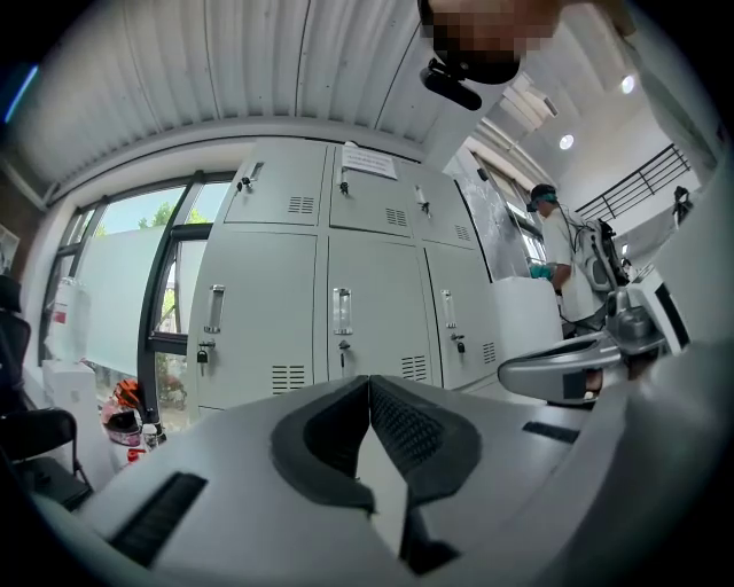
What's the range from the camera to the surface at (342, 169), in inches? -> 19.6 in
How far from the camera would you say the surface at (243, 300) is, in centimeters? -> 32.1 cm
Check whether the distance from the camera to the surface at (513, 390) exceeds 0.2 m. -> no
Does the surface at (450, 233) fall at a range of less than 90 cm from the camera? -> yes
